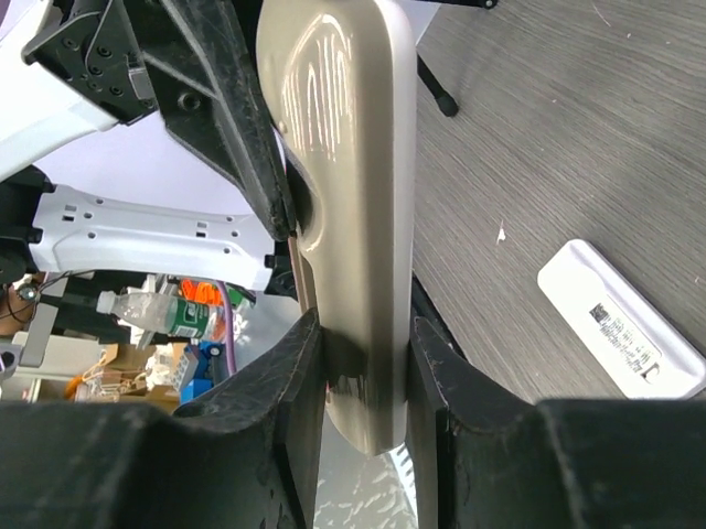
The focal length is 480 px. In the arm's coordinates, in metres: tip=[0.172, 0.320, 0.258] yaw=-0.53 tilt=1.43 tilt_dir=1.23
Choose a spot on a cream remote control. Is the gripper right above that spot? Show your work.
Cream remote control: pixel (652, 363)
Where the gripper would land: (688, 406)
Offset right in the image ≈ -0.007 m
Offset up in the image ≈ 0.024 m
Image right, in the arm's axes = (cos(yaw), sin(yaw)) = (cos(-0.53), sin(-0.53)) = (0.863, -0.506)
Image up, in the arm's axes = (-sin(yaw), cos(yaw)) = (0.506, 0.863)
Move = offset right × image right + offset up × image up = -0.007 × (0.863, -0.506) + 0.024 × (0.506, 0.863) = (0.006, 0.024) m
New position = tip + move = (0.172, 0.320) + (0.006, 0.024) = (0.178, 0.344) m
Length of the move = √(0.006² + 0.024²) = 0.025 m
Lined up (within 0.02 m)? 0.025 ≥ 0.02, so no
